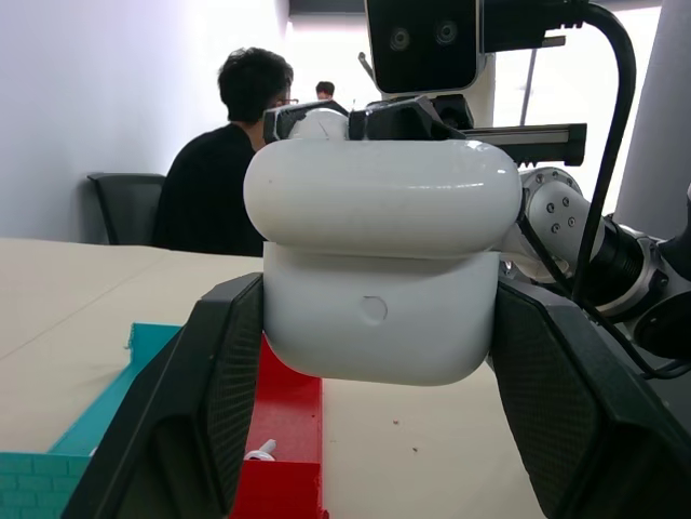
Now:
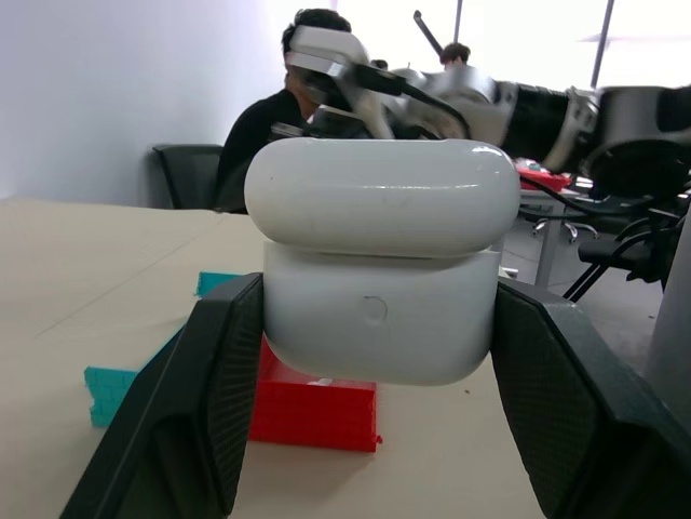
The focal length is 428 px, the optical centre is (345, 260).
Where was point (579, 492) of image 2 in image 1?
on the gripper
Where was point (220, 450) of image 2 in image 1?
on the gripper
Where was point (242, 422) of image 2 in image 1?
on the gripper
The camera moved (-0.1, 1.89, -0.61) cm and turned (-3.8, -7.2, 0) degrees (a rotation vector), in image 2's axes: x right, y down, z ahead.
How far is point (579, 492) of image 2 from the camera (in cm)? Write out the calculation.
Match in image 1: it moves with the camera, so can't triangulate
Depth ≈ 6.3 cm
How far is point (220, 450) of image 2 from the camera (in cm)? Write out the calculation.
Match in image 1: it moves with the camera, so can't triangulate
Depth ≈ 6.6 cm
